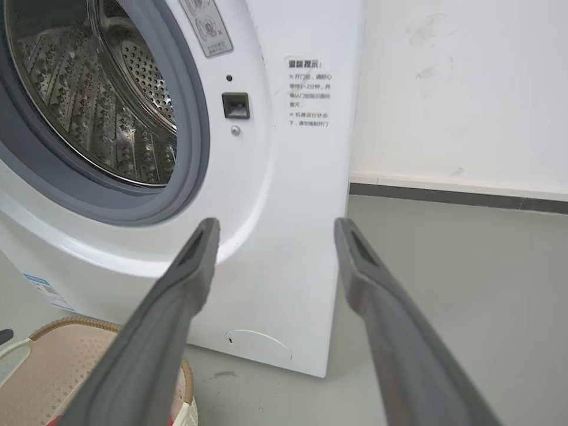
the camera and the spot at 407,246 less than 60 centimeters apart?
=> No
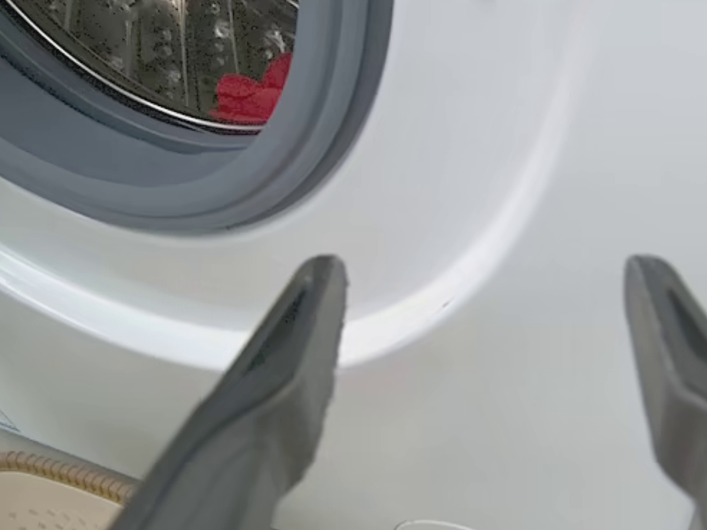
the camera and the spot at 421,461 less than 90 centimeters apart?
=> Yes
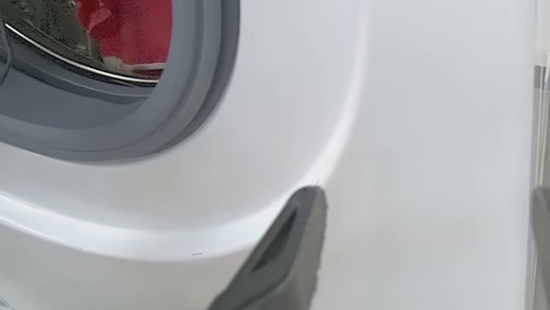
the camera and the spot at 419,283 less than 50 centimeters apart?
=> Yes
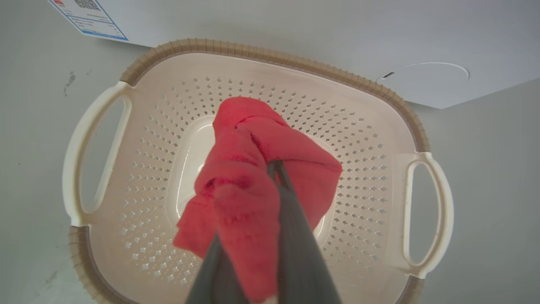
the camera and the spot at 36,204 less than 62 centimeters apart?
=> Yes
